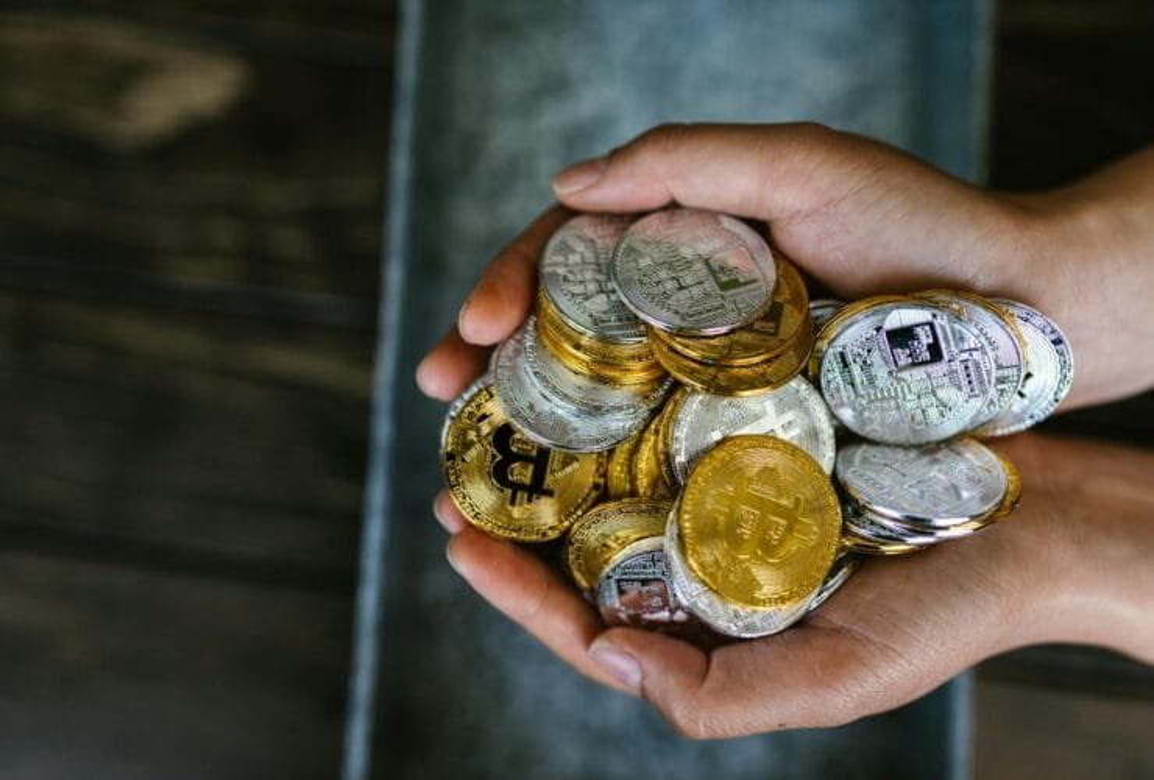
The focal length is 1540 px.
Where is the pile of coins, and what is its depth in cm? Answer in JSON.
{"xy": [736, 425], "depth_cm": 35.9}
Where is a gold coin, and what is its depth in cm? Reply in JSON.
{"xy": [760, 521], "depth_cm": 34.2}
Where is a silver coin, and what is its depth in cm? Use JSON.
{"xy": [906, 373], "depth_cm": 35.7}
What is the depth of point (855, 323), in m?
0.361
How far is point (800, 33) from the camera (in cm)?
45.5
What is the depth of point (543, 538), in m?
0.366
